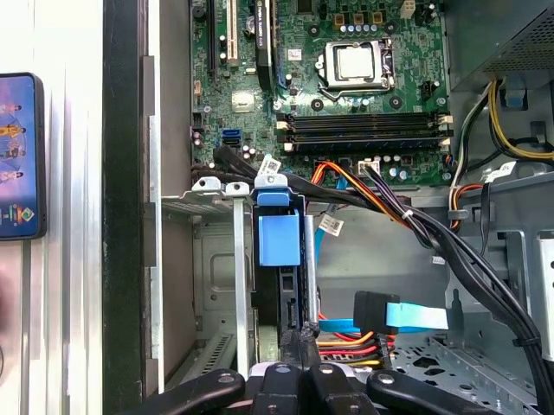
Between point (215, 173) and point (80, 333), the object deeper in the scene is point (80, 333).
Point (224, 80) is at a depth of 32.8 cm.
From the viewpoint of this photo, point (264, 101) is 32.5 cm away.
The distance from the camera to point (176, 178) is 26.5 cm.
Of point (171, 98) and point (470, 390), the one with the larger depth is point (171, 98).
Point (264, 101) and point (80, 333) are 28.8 cm apart.
